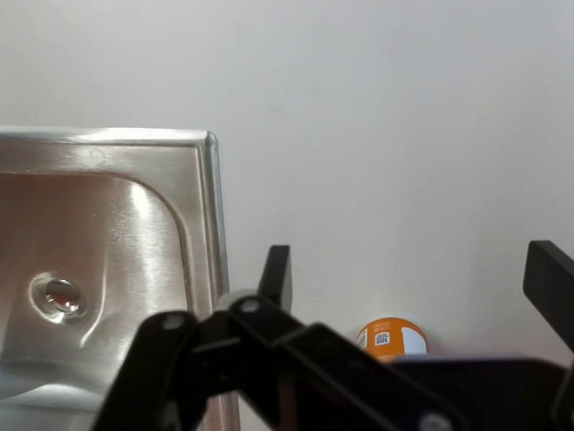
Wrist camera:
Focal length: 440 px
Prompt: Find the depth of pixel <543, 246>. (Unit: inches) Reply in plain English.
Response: The distance between the lens and pixel <543, 246> is 5.7 in.

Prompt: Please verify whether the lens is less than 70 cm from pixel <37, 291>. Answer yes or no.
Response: Yes.

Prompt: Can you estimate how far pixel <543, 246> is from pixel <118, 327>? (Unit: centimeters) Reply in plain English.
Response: Measured in 3D, the distance from pixel <118, 327> to pixel <543, 246> is 47.2 cm.

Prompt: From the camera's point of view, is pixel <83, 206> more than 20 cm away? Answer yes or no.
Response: Yes.

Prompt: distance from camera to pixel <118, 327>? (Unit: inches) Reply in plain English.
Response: Pixel <118, 327> has a depth from the camera of 20.1 in.

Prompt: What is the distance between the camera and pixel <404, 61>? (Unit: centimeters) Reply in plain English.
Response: Pixel <404, 61> sits 26.6 cm from the camera.

